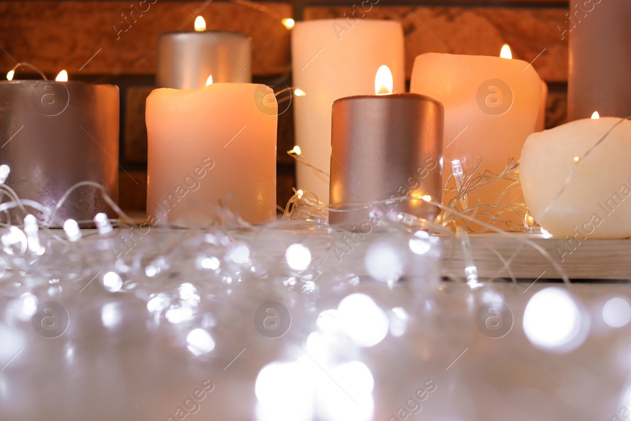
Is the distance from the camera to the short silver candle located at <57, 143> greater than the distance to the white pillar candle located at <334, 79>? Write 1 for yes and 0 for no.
0
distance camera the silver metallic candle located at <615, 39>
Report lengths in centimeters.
around 56.1 cm
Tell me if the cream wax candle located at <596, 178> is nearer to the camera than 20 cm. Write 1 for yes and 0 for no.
0
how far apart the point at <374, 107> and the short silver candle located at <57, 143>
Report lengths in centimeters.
around 16.9 cm
